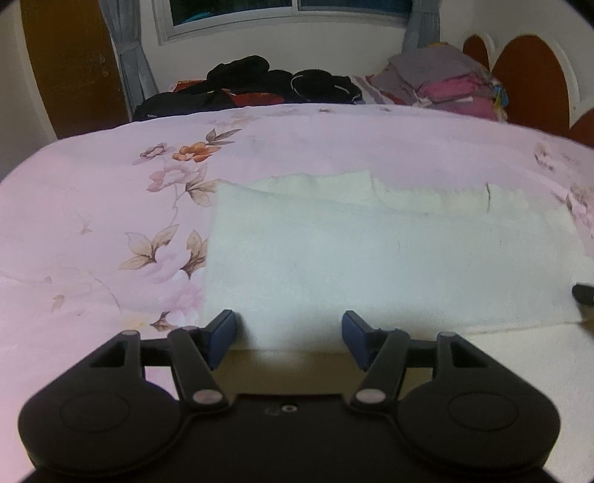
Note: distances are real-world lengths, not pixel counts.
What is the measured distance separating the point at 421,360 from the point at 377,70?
1.934 meters

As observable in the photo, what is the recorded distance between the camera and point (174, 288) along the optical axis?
0.184 metres

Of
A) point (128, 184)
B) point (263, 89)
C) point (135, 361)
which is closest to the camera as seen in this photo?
point (135, 361)

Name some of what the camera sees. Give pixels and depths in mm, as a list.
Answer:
- white knitted garment (371,256): 193 mm
- pink floral bedspread (92,230): 231 mm

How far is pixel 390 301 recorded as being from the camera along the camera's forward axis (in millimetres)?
168

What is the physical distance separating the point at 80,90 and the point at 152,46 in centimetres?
67.3

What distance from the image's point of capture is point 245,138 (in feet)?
1.036

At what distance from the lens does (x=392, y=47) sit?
4.427ft

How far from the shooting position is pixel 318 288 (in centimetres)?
17.9

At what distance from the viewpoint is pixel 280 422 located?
52mm

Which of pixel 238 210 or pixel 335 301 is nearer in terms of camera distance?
pixel 335 301

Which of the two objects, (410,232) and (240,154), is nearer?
(410,232)

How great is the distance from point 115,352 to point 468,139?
45.4cm

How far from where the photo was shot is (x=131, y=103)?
138.7 cm

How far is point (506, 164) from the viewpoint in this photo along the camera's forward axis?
0.286 metres

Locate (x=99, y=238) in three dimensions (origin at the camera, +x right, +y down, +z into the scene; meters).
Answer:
(-0.185, -0.013, 0.223)

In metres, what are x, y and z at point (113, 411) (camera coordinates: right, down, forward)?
(-0.041, 0.037, 0.047)

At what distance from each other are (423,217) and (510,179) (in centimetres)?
18.9
